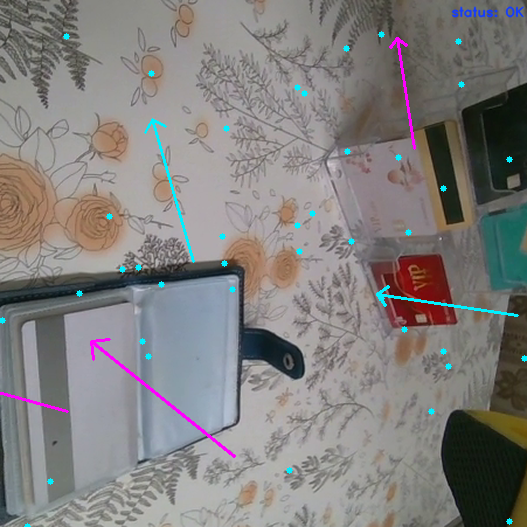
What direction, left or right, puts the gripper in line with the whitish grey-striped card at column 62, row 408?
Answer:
left
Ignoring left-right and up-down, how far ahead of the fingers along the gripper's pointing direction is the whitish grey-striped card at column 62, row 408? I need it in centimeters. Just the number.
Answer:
9
